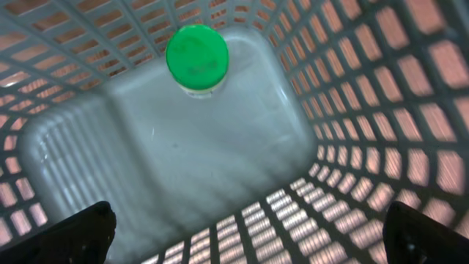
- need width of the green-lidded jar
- Maybe 2.7 inches.
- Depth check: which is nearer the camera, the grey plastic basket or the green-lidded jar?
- The grey plastic basket.
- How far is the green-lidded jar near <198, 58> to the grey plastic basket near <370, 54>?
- I'd say 6.1 inches.
